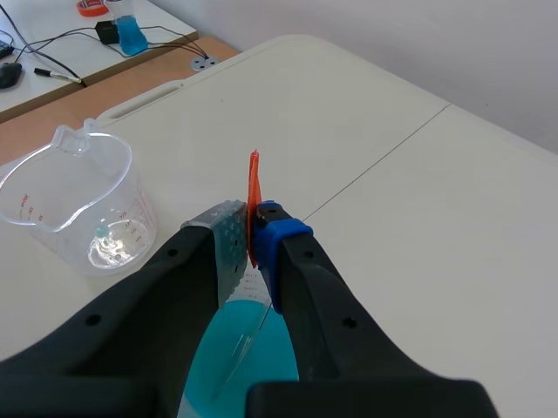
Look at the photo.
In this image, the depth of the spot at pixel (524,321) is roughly 10.1 inches.
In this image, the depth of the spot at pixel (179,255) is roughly 3.4 inches.
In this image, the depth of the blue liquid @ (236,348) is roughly 8.7 inches.
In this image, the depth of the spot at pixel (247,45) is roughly 34.3 inches.
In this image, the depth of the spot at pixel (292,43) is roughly 19.7 inches.
